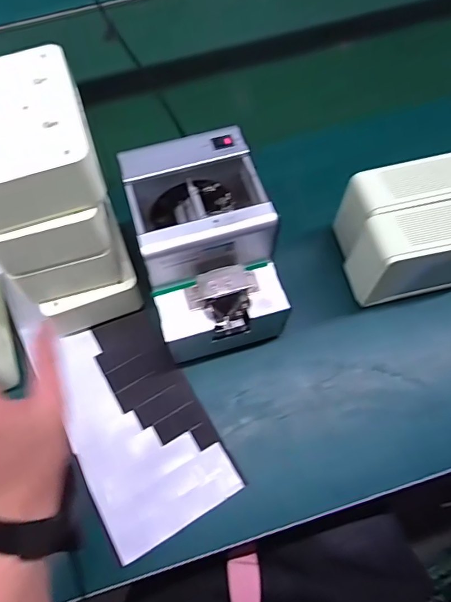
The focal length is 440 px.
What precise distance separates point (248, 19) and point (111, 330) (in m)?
0.661

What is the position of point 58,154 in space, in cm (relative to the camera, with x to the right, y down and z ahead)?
(-12.4, -10.9, 32.0)

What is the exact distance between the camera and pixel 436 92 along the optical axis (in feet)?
3.781

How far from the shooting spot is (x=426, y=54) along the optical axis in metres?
1.114

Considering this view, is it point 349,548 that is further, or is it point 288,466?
point 349,548

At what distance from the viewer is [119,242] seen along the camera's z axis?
45.6 cm

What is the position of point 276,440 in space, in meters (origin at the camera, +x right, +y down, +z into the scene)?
(0.050, 0.140, 0.454)

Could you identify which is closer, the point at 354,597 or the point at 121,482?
the point at 121,482

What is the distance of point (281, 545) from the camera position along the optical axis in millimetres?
505

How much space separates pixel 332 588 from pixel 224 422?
214mm

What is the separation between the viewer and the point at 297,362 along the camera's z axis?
48.9cm

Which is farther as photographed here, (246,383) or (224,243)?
(246,383)

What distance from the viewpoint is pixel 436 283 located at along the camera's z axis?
50.7 centimetres

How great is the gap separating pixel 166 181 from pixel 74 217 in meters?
0.107

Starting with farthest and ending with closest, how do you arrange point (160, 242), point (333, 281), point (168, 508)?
point (333, 281), point (168, 508), point (160, 242)

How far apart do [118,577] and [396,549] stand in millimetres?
305

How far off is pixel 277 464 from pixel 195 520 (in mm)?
95

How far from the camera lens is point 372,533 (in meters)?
0.508

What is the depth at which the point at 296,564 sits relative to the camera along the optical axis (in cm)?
49.6

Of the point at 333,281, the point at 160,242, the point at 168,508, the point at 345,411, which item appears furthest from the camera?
the point at 333,281

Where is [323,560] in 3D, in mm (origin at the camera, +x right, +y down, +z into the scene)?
(105, 281, 496)

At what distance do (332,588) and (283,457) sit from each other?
0.533 ft

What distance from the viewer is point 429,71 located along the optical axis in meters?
1.137
